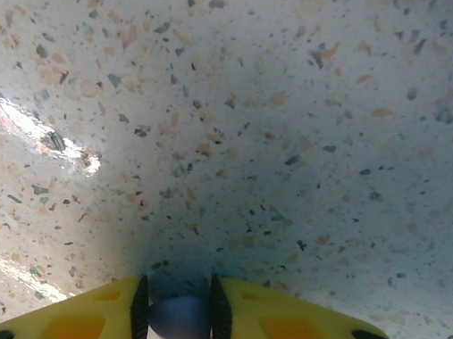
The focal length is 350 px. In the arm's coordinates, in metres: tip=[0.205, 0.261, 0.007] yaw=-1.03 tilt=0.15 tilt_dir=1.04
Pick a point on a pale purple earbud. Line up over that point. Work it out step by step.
Pale purple earbud: at (181, 327)
Where the gripper would land: (179, 294)
Gap right in the image ~ 0.001 m
Gap up in the image ~ -0.004 m
Image right, in the arm's axes = (cos(yaw), sin(yaw)) = (cos(-1.03), sin(-1.03)) = (0.515, -0.857)
Image up, in the arm's axes = (-sin(yaw), cos(yaw)) = (0.857, 0.515)
Move = gap right * image right + gap up * image up = 0.001 * (0.515, -0.857) + (-0.004) * (0.857, 0.515) = (-0.003, -0.003) m
New position = tip + move = (0.205, 0.261) + (-0.003, -0.003) = (0.202, 0.258) m
Distance to move = sqrt((-0.003)**2 + (-0.003)**2) = 0.004 m
Lined up before moving (within 0.02 m)? 0.004 < 0.02, so yes
